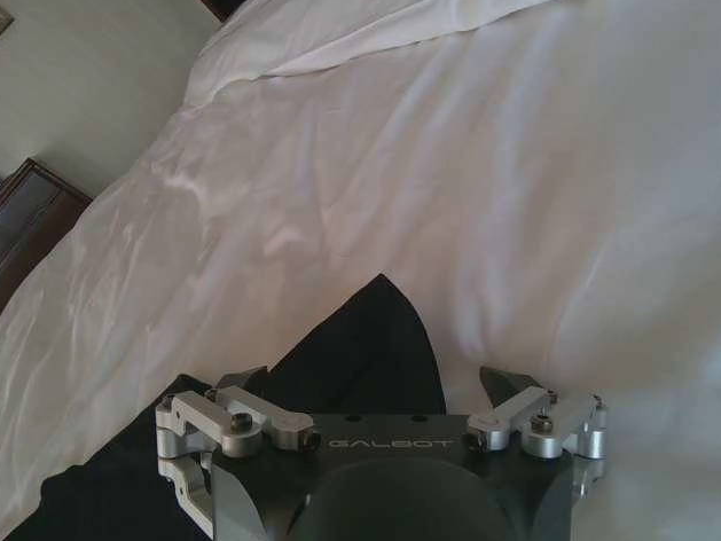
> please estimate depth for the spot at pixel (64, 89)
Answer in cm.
Relative to the camera, the spot at pixel (64, 89) sits at a depth of 283.2 centimetres.
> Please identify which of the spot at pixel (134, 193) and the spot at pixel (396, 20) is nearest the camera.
Of the spot at pixel (134, 193) and the spot at pixel (396, 20), the lower depth value goes to the spot at pixel (396, 20).
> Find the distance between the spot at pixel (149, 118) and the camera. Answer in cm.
From the lens, the spot at pixel (149, 118) is about 312.2 centimetres away.
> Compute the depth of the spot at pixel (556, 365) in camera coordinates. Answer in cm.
Along the camera's viewing axis, the spot at pixel (556, 365) is 17.3 centimetres out.
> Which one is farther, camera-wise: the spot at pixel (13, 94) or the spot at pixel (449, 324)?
Comparing how far the spot at pixel (13, 94) and the spot at pixel (449, 324) are from the camera, the farther is the spot at pixel (13, 94).
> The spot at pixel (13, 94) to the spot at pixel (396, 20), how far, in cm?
From the spot at pixel (13, 94) to the spot at pixel (396, 20) it is 325.9 centimetres.
